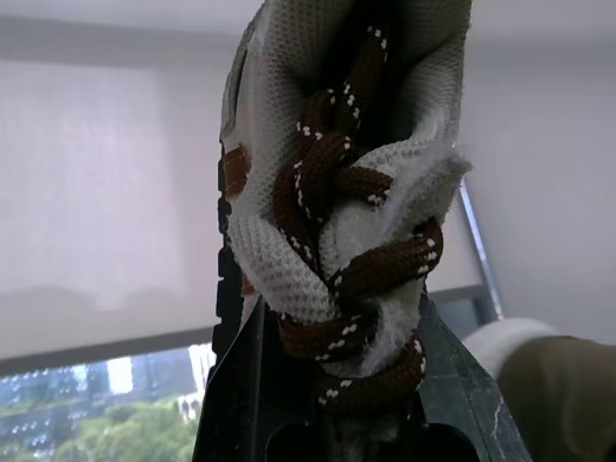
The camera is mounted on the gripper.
How far off is the surface at (269, 269) from whoever took this picture?
1) 4.5 centimetres 2) 6.4 centimetres
Answer:
2
How far off is the small grey shoe at pixel (346, 139) from whoever took this picture?
1) 20.1 centimetres 2) 11.6 centimetres 3) 3.9 centimetres 4) 6.7 centimetres
Answer:
4
How far off is the surface at (79, 459) from whoever took this picture?
1) 37.2 centimetres 2) 8.0 centimetres 3) 17.3 centimetres 4) 80.0 centimetres
Answer:
4
